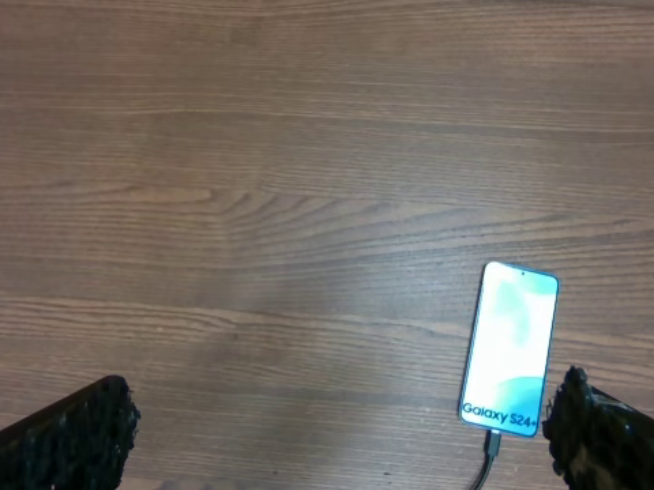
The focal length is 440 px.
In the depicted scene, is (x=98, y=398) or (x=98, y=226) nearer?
(x=98, y=398)

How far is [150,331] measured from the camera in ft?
1.465

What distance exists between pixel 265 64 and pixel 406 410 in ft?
1.300

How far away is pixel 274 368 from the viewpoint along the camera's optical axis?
435 mm

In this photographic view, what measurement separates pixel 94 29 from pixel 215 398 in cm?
43.1

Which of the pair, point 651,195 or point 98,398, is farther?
point 651,195

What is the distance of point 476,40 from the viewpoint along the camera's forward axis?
0.493 metres

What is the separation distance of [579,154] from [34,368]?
60.1cm

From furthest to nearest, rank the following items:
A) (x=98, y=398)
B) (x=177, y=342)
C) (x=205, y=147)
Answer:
(x=205, y=147) → (x=177, y=342) → (x=98, y=398)

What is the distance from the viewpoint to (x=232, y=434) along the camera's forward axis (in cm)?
42.5

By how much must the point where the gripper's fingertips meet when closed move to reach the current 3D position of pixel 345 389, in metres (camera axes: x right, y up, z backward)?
(0.014, -0.107, -0.333)

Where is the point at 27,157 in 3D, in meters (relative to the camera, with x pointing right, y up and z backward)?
(-0.319, 0.094, -0.487)

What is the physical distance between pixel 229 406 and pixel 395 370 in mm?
164

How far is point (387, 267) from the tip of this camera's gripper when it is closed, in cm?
35.8

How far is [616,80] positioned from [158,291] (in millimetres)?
547

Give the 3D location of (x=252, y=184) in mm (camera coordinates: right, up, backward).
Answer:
(-77, 64, -471)

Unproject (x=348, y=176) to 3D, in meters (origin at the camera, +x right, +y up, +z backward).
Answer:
(0.023, 0.073, -0.469)

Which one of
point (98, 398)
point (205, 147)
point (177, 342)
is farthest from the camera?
point (205, 147)

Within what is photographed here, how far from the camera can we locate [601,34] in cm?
48.9

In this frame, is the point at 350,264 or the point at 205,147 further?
the point at 205,147

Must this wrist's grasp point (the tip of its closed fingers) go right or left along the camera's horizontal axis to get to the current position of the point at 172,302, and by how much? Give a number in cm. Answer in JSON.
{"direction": "left", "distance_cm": 15.8}

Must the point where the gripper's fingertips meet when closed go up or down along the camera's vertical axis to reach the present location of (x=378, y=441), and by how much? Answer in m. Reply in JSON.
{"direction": "down", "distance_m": 0.154}

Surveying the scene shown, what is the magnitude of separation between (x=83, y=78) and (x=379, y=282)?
1.300 ft

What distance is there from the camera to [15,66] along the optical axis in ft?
1.669

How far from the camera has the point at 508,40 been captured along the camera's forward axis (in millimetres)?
492

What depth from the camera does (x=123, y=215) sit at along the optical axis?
470mm

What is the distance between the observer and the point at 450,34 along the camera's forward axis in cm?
49.6
